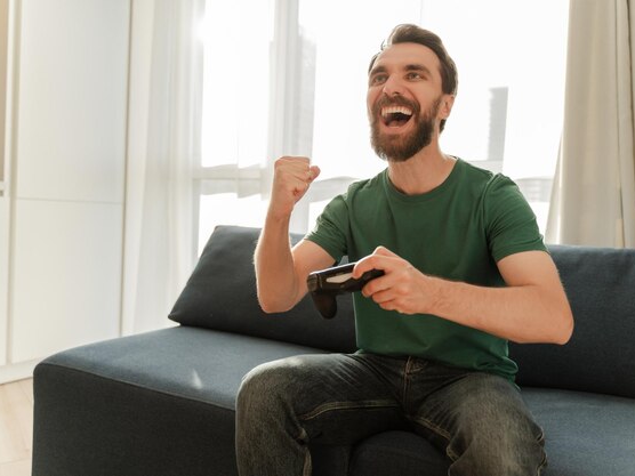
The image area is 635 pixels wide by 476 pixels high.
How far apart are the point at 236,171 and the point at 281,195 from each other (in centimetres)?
161

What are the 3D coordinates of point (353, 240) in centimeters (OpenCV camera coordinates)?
(9, 1, 144)

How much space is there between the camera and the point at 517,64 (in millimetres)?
2091

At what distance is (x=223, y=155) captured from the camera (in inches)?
114

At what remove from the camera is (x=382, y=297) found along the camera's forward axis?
1.04 m

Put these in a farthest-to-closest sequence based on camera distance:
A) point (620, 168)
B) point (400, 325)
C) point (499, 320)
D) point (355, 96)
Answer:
point (355, 96), point (620, 168), point (400, 325), point (499, 320)

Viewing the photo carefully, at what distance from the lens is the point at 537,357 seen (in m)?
1.52

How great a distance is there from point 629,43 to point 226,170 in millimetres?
1777

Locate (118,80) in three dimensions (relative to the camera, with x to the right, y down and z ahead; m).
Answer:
(-1.05, -0.83, 3.19)

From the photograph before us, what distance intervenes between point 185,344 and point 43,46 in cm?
182

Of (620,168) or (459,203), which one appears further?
(620,168)

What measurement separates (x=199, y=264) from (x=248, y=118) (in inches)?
37.5

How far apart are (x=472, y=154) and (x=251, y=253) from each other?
0.90m

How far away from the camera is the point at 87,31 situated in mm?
3012

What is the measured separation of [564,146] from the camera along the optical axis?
188cm

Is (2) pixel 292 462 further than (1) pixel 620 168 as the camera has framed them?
No

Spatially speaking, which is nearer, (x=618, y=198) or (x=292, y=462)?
(x=292, y=462)

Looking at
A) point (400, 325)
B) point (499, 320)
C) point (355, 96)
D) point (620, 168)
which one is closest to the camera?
point (499, 320)

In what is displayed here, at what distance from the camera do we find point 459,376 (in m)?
1.20

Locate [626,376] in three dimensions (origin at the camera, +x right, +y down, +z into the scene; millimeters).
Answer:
(740, 331, 1423)

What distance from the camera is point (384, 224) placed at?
1371 millimetres

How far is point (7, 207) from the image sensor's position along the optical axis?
2665 mm

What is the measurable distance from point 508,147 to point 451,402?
1247 mm
